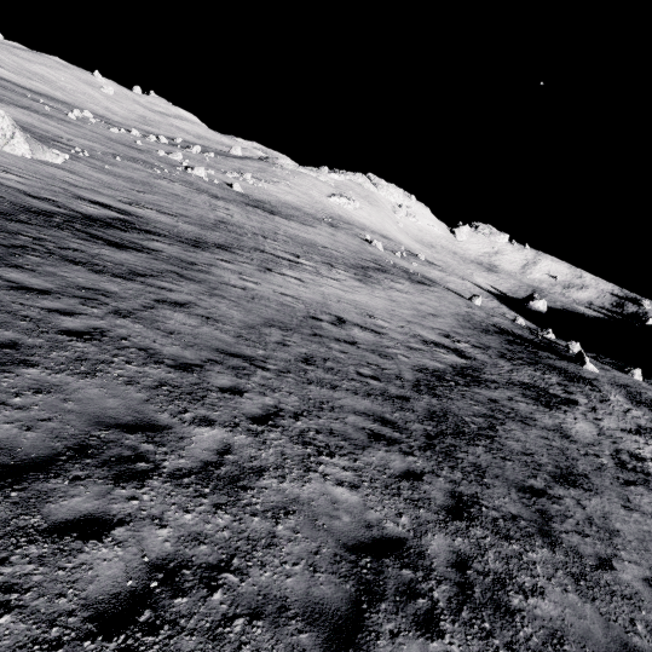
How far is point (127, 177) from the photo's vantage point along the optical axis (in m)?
31.9

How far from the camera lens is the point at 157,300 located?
11.3 metres

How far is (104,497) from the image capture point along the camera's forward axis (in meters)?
4.72

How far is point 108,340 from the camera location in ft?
26.8

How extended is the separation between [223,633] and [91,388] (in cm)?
434

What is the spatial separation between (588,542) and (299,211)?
209ft

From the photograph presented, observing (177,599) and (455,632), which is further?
(455,632)

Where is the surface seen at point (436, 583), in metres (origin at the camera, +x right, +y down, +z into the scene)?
(1.55, 3.61, 5.63)

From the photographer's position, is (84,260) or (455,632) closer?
(455,632)

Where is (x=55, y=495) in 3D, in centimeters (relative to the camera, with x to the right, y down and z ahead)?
(-302, 188, 449)

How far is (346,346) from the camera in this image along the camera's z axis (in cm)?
1455

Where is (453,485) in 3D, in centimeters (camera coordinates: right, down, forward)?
(270, 337, 838)

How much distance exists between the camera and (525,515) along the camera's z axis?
8401mm

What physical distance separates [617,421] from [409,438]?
673 inches

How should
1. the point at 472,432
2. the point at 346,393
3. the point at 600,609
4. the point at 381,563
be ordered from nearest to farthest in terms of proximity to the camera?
the point at 381,563, the point at 600,609, the point at 346,393, the point at 472,432

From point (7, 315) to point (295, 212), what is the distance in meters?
58.4

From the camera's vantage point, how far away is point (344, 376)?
11792 mm

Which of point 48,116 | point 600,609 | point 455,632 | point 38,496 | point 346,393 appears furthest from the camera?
point 48,116

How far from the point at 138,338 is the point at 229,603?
6.20m

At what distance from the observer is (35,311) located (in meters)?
8.07

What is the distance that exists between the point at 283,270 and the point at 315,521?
18439 millimetres

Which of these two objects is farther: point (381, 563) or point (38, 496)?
point (381, 563)

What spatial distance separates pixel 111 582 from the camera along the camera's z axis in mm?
3893
